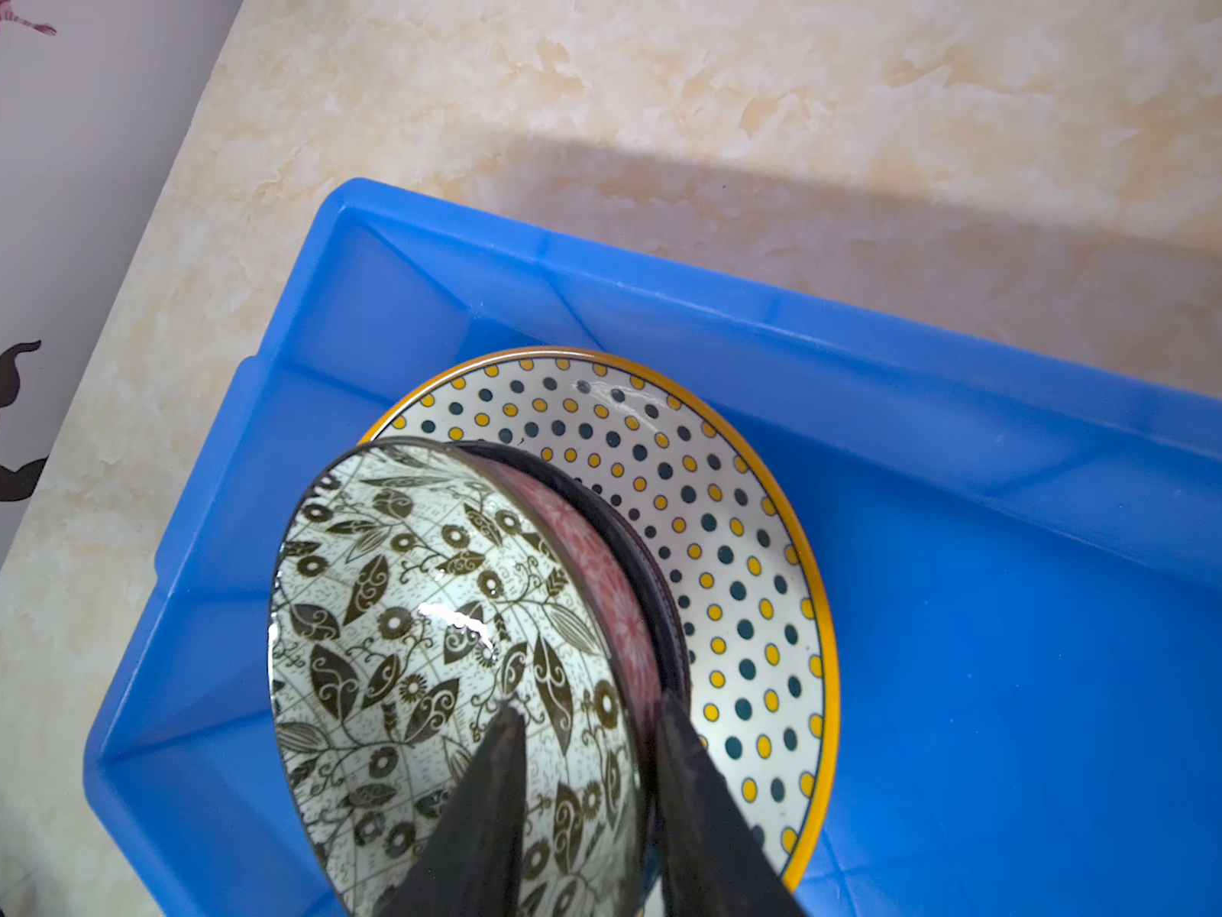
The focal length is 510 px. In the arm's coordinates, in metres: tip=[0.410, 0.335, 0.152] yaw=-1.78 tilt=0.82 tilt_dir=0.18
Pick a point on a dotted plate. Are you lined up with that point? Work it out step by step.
Dotted plate: at (735, 571)
Spot straight below the gripper: (685, 660)
Gap right in the picture ≈ 0.021 m
Gap up in the picture ≈ 0.028 m
Picture right, in the arm's axes = (cos(yaw), sin(yaw)) = (cos(-1.78), sin(-1.78)) = (-0.208, -0.978)
Picture up, in the arm's axes = (-sin(yaw), cos(yaw)) = (0.978, -0.208)
Move = gap right × picture right + gap up × picture up = 0.021 × (-0.208, -0.978) + 0.028 × (0.978, -0.208) = (0.023, -0.026) m
Target = tip + move = (0.410, 0.335) + (0.023, -0.026) = (0.433, 0.309) m
Length of the move = √(0.023² + (-0.026)²) = 0.035 m
Lined up (within 0.02 m)? 0.035 ≥ 0.02, so no
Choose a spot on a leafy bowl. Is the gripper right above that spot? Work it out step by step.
Leafy bowl: at (420, 635)
Spot straight below the gripper: (685, 660)
Gap right in the picture ≈ -0.070 m
Gap up in the picture ≈ 0.010 m
Picture right, in the arm's axes = (cos(yaw), sin(yaw)) = (cos(-1.78), sin(-1.78)) = (-0.208, -0.978)
Picture up, in the arm's axes = (-sin(yaw), cos(yaw)) = (0.978, -0.208)
Move = gap right × picture right + gap up × picture up = -0.070 × (-0.208, -0.978) + 0.010 × (0.978, -0.208) = (0.024, 0.066) m
Target = tip + move = (0.410, 0.335) + (0.024, 0.066) = (0.434, 0.401) m
Length of the move = √(0.024² + 0.066²) = 0.070 m
Lined up (within 0.02 m)? 0.070 ≥ 0.02, so no
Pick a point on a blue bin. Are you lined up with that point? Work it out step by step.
Blue bin: at (1063, 491)
Spot straight below the gripper: (685, 660)
Gap right in the picture ≈ 0.113 m
Gap up in the picture ≈ 0.046 m
Picture right, in the arm's axes = (cos(yaw), sin(yaw)) = (cos(-1.78), sin(-1.78)) = (-0.208, -0.978)
Picture up, in the arm's axes = (-sin(yaw), cos(yaw)) = (0.978, -0.208)
Move = gap right × picture right + gap up × picture up = 0.113 × (-0.208, -0.978) + 0.046 × (0.978, -0.208) = (0.021, -0.120) m
Target = tip + move = (0.410, 0.335) + (0.021, -0.120) = (0.431, 0.215) m
Length of the move = √(0.021² + (-0.120)²) = 0.122 m
Lined up (within 0.02 m)? 0.122 ≥ 0.02, so no
